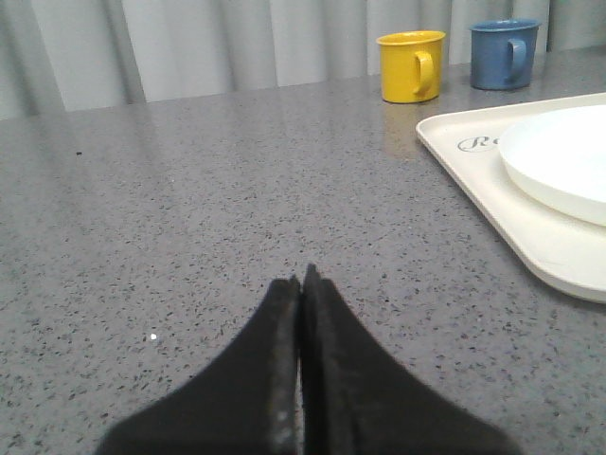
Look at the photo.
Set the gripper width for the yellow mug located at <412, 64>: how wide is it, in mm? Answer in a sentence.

Measured across, the yellow mug located at <412, 64> comes to 68 mm.

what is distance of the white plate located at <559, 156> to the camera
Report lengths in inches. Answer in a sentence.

The white plate located at <559, 156> is at a depth of 13.9 in.

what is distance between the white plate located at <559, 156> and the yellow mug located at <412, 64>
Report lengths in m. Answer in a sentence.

The distance of the white plate located at <559, 156> from the yellow mug located at <412, 64> is about 0.217 m.

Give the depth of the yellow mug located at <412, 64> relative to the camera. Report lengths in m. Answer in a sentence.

The distance from the camera to the yellow mug located at <412, 64> is 0.520 m.

